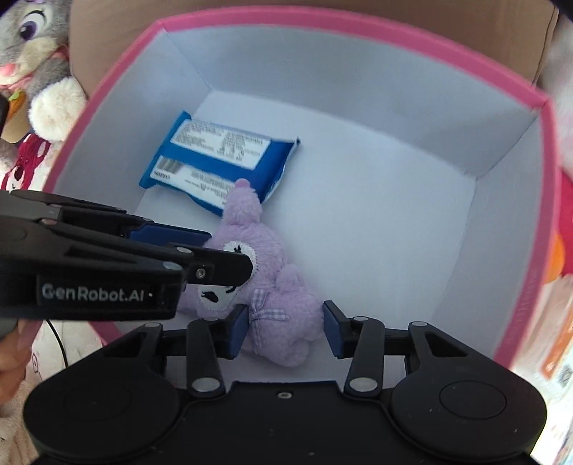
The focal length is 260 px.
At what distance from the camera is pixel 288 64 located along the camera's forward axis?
16.7cm

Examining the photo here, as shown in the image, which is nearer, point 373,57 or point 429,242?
point 373,57

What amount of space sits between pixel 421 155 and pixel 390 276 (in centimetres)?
9.8

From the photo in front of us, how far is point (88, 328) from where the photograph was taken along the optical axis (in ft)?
0.74

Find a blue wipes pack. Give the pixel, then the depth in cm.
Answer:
(218, 161), 19.9 cm

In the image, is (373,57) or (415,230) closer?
(373,57)

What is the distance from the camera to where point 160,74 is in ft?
0.61

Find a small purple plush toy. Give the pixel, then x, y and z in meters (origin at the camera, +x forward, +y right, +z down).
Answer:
[282, 297], at (0.149, 0.000, 0.027)

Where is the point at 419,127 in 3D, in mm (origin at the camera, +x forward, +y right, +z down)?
(164, 100, -89)

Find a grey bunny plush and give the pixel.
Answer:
(32, 60)

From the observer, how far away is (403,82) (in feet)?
0.43

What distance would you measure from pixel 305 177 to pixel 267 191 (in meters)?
0.03

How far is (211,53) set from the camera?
181 mm

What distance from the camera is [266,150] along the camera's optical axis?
0.636 feet

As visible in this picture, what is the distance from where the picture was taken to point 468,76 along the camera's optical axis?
0.311 feet

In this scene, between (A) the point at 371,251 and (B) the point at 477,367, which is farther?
(A) the point at 371,251

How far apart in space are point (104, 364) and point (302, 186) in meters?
0.17

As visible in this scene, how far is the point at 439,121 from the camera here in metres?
0.14

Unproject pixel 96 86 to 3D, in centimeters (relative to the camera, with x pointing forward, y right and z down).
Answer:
(27.7, -28.6, -24.8)

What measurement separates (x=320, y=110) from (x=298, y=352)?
19.0 cm
